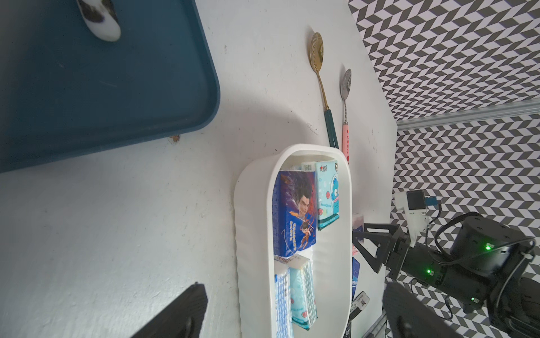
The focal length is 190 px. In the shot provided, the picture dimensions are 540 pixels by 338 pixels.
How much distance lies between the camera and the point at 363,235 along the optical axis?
364 millimetres

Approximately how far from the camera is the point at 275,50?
0.788ft

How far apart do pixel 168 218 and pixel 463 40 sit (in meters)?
0.69

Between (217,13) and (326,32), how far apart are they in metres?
0.23

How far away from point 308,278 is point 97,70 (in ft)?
0.81

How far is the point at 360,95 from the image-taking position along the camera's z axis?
46.3 cm

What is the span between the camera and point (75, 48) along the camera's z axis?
11.1 cm

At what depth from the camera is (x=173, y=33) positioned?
148mm

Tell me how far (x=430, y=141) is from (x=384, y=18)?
0.51m

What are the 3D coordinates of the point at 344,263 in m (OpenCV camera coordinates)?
(0.090, 0.117, 0.280)

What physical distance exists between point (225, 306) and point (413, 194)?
336 millimetres

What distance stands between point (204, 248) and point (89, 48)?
0.509 feet

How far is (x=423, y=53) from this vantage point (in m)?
0.50

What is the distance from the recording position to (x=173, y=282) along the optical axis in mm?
158

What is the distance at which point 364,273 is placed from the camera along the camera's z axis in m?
0.53

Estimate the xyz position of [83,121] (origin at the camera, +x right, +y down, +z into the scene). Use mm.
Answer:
(-120, -32, 114)

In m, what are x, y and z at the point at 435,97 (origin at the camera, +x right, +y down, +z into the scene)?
(0.522, -0.261, 0.649)

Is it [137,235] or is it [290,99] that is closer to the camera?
[137,235]

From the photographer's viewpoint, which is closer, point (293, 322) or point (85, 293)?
point (85, 293)

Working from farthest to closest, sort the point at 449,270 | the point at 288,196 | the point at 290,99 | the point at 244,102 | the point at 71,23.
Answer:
the point at 449,270 → the point at 290,99 → the point at 244,102 → the point at 288,196 → the point at 71,23

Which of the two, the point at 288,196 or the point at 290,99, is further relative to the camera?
the point at 290,99

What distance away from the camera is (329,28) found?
1.114 feet

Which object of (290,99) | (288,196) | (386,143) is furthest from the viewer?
(386,143)
